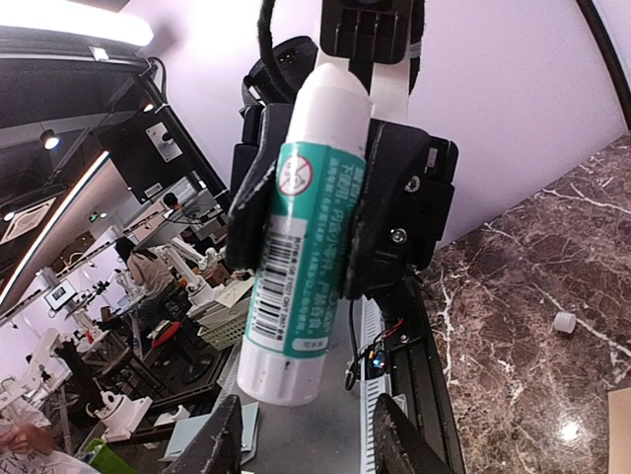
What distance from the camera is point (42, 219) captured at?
3913 millimetres

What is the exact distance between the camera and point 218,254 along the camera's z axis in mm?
1268

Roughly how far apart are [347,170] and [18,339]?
3.517 meters

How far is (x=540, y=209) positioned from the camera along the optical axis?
56.9 centimetres

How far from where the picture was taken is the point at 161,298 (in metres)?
3.151

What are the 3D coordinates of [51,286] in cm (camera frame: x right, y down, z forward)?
(-255.3, 49.0, 270.5)

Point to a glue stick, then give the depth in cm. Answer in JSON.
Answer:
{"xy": [296, 257], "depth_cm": 7.7}

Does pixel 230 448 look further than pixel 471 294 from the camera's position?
No

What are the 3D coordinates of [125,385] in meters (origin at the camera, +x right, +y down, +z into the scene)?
(-1.594, 1.301, 2.499)

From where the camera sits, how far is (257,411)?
56.8 cm

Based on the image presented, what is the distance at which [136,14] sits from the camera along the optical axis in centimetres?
63.6

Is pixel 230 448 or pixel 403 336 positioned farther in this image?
pixel 403 336

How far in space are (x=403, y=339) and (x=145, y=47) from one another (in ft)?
2.573

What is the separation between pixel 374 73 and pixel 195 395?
78.8 cm

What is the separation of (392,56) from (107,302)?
12.652 feet

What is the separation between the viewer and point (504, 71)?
23.27 inches

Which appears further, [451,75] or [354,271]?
[451,75]

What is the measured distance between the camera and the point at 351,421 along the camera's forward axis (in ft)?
1.432
